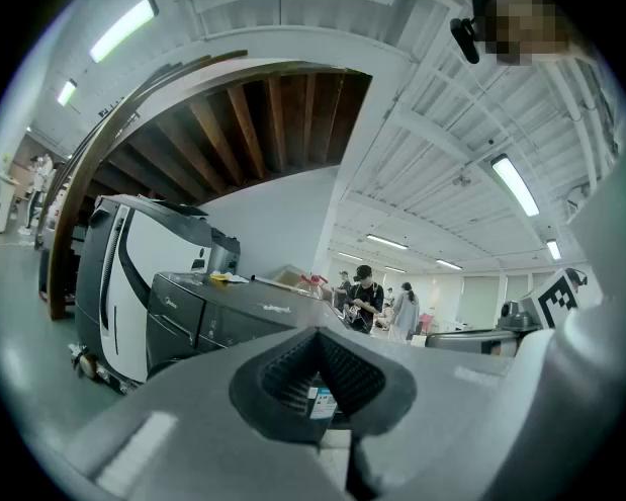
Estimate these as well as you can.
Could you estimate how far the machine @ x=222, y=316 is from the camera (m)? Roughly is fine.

0.30 metres

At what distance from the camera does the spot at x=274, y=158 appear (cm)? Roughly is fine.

147 centimetres

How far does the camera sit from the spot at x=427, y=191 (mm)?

1904 millimetres

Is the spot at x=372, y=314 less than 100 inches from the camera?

yes

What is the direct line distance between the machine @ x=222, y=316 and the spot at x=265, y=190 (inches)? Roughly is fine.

67 inches

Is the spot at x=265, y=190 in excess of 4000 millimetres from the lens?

no

